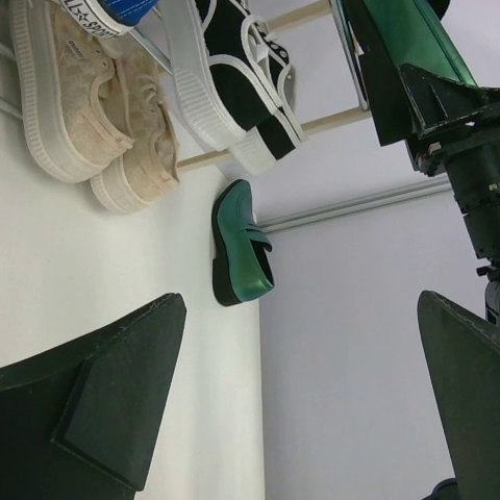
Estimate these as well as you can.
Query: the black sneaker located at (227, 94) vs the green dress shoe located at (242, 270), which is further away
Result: green dress shoe
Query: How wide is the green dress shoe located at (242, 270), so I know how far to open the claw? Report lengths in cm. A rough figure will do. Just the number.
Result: 10
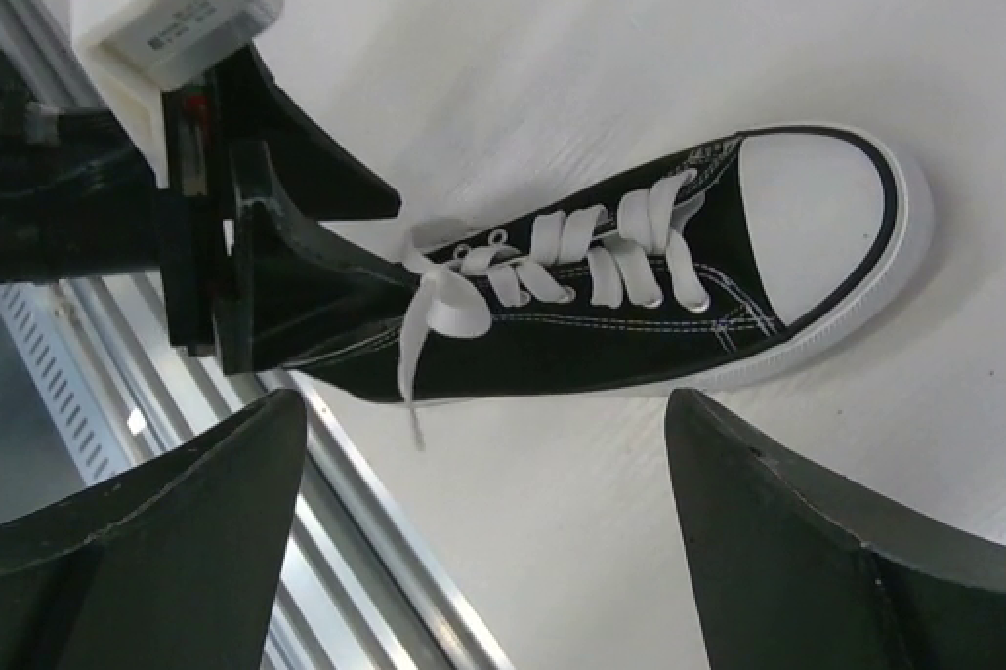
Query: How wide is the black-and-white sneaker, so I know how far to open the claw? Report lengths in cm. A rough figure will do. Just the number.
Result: 8
